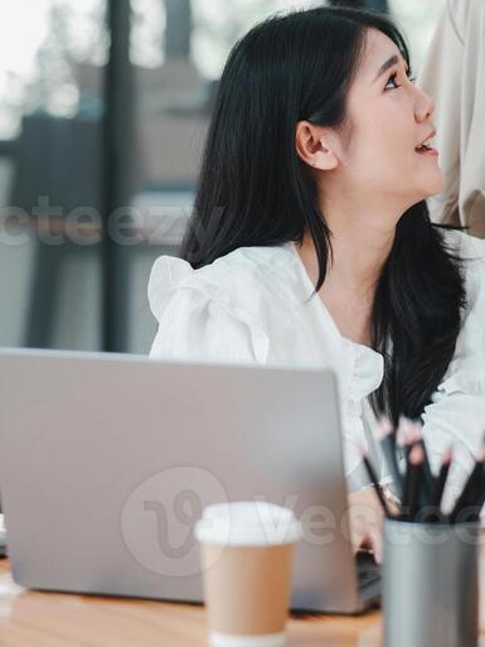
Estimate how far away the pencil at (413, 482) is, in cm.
233.3
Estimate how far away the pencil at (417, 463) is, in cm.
234.4
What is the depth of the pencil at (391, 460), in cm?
240.1
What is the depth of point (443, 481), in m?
2.33
